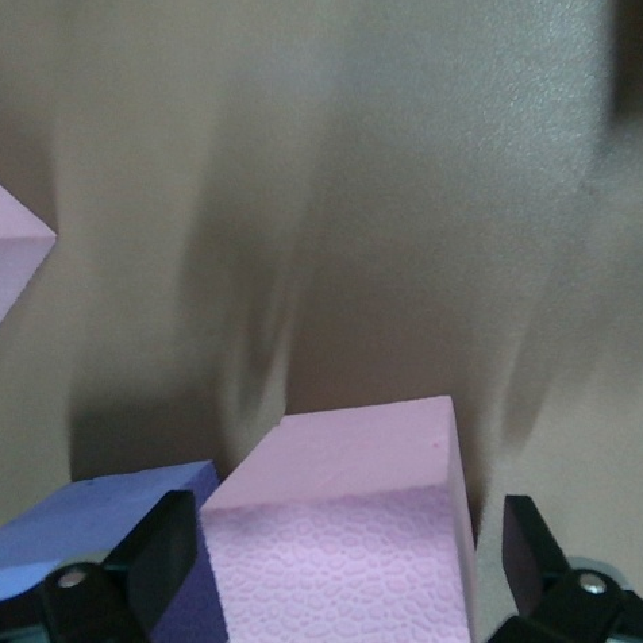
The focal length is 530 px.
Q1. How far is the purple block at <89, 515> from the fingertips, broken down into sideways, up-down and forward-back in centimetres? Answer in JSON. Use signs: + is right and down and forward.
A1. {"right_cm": -8.4, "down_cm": -0.1, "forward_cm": 0.2}

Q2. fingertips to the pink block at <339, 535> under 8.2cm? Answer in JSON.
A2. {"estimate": true}

